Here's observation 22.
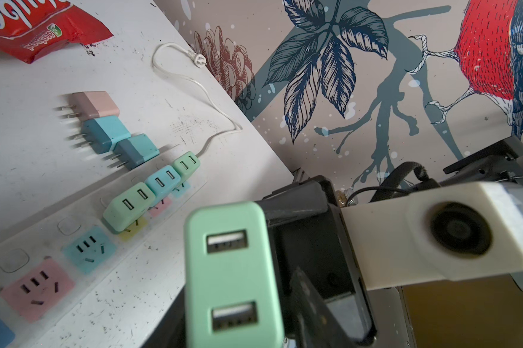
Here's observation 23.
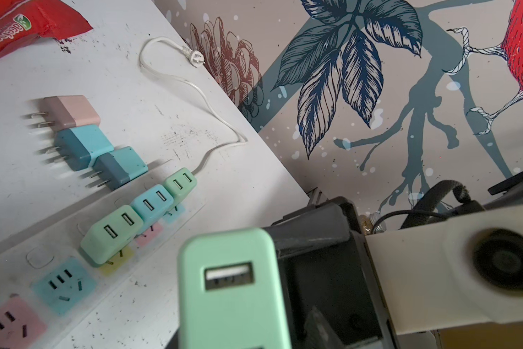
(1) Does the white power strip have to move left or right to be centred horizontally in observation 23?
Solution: right
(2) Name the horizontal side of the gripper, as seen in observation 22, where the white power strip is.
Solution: left
